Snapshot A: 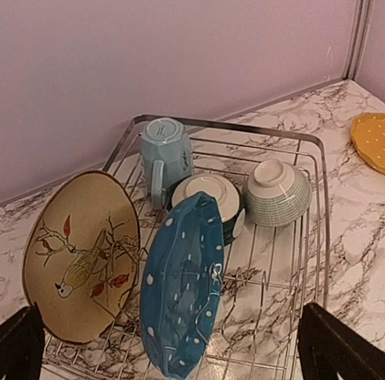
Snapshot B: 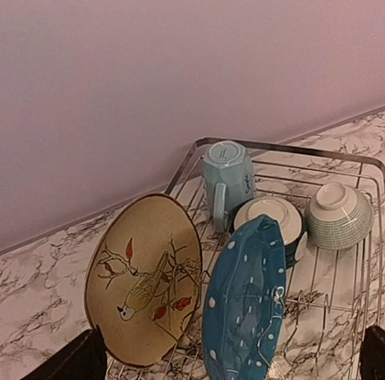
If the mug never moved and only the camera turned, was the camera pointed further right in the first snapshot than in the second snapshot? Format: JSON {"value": "yes"}
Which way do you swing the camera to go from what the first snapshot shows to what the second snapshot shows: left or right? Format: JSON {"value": "left"}
